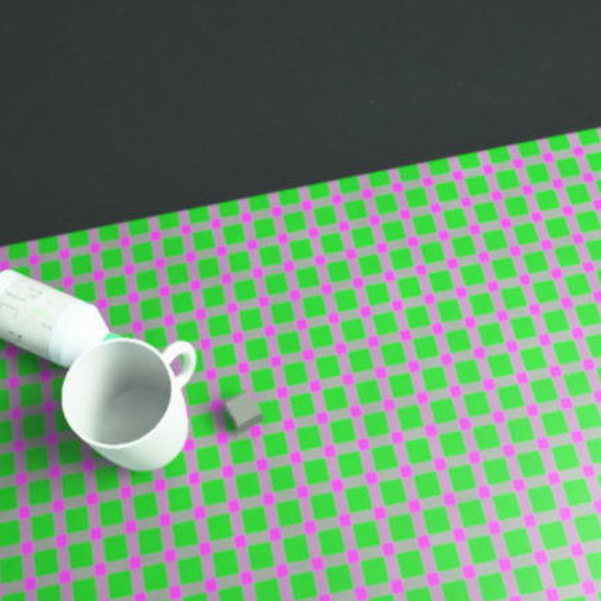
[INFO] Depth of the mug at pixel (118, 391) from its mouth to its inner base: 4.3 inches
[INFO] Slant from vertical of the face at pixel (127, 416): 90°
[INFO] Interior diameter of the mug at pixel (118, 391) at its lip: 3.4 inches
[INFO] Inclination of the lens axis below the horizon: 68°
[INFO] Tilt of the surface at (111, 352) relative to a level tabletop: 90°
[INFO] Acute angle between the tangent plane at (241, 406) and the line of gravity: 90°
